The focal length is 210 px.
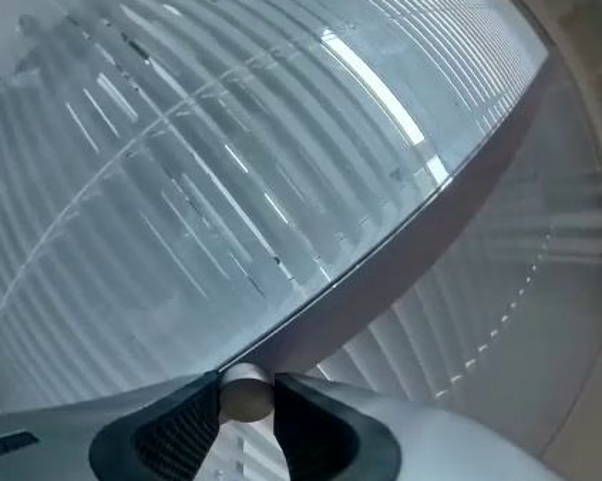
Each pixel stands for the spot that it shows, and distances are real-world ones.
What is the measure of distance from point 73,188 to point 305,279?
0.593 ft

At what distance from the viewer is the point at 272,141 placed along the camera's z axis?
0.14 meters

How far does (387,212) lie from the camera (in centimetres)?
16.2

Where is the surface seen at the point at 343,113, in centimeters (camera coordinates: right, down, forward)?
(3.4, -9.1, 14.9)

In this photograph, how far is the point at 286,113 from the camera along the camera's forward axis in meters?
0.14

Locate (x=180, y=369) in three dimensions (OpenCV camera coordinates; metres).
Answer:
(-0.077, 0.087, 0.112)

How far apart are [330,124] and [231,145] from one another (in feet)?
0.23

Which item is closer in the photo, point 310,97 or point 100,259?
point 100,259

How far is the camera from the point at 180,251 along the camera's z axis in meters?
0.12

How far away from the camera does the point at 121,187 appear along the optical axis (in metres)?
0.11

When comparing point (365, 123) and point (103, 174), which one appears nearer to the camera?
point (103, 174)

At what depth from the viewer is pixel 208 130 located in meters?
0.12

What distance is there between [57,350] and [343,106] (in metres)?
0.29

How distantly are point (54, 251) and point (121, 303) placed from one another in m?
0.07

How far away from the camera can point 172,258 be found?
116mm

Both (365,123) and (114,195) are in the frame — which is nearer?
(114,195)

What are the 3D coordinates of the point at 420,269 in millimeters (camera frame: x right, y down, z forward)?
(93, 20, 163)

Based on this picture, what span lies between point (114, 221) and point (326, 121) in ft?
0.52

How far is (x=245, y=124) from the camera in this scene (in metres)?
0.13

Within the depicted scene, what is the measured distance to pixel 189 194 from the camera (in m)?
0.12

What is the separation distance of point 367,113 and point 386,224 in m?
0.08
